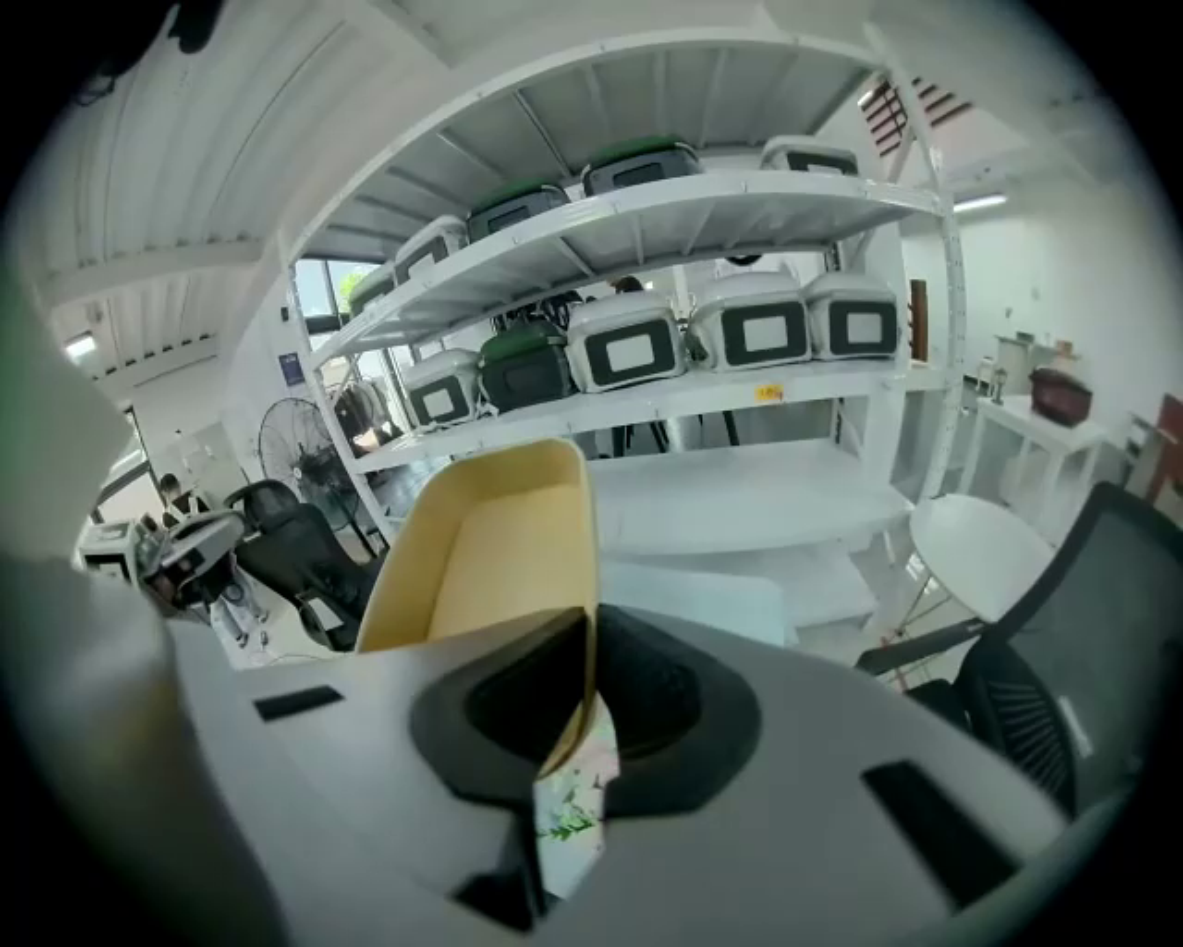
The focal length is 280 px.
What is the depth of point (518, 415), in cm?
74.4
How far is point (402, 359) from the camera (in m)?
4.376
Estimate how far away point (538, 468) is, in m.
0.161
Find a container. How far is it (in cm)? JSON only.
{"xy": [621, 341], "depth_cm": 69.9}
